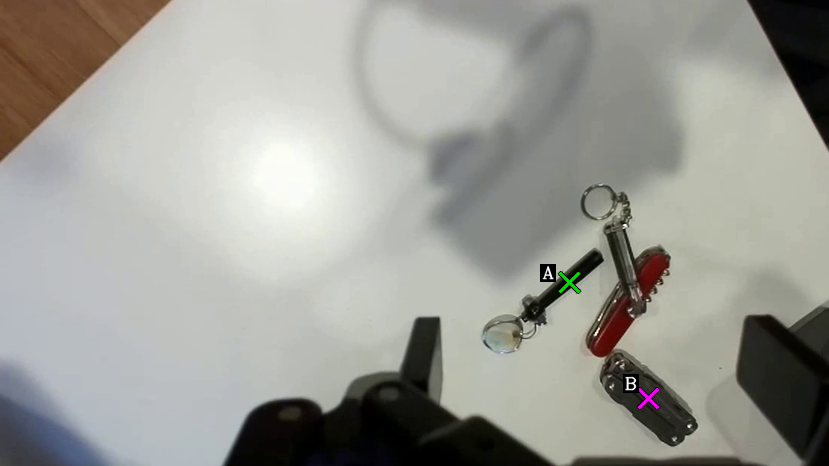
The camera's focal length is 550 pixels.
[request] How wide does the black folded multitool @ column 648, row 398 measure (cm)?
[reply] 3.5 centimeters
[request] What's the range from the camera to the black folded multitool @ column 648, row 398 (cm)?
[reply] 43.0 centimeters
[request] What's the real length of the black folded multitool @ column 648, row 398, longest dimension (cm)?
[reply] 9.4 centimeters
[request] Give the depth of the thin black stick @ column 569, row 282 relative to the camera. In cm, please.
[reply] 41.1 centimeters
